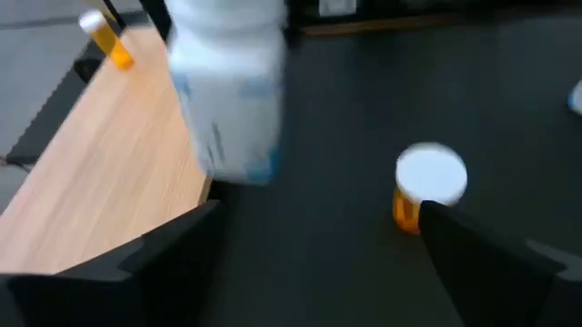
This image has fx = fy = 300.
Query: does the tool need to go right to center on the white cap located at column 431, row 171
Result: yes
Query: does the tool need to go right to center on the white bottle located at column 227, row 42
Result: no
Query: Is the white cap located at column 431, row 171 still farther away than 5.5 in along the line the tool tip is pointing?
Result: no
